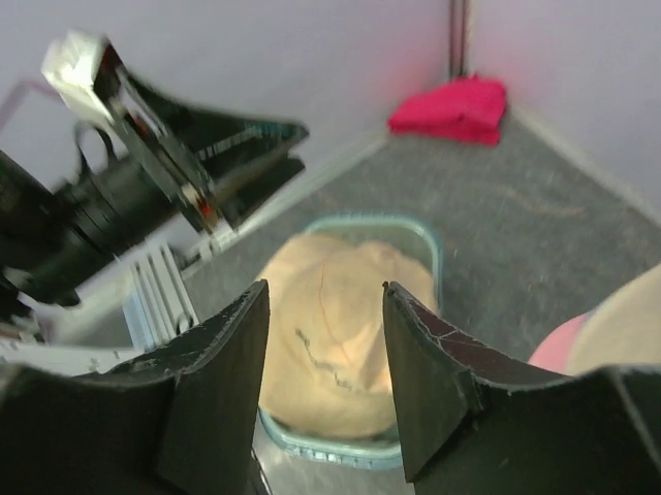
Question: How far must the fingertips go to be at the beige hat @ x=326, y=387? Tell me briefly.
Answer: Close to 33.2 cm.

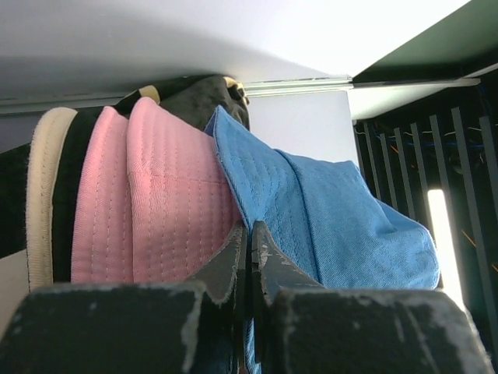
Question: How far must the fingertips go to be at the pink hat @ x=184, y=206? Tell me briefly.
Answer: Close to 3.4 cm.

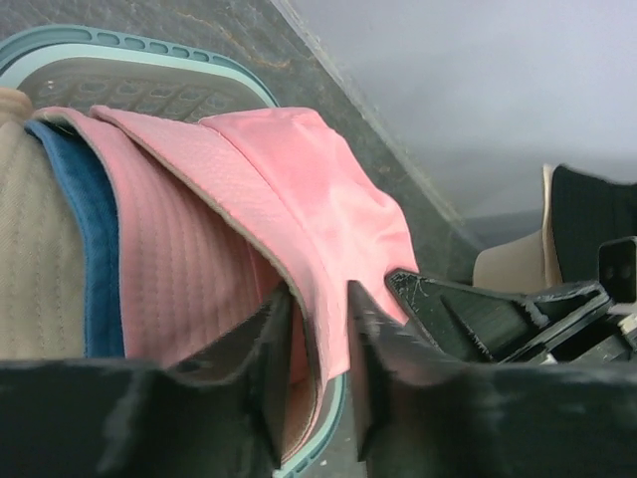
Question: How far must the fingertips go to be at the beige fabric hat @ x=523, y=266? Tell me briefly.
Answer: Close to 33.0 cm.

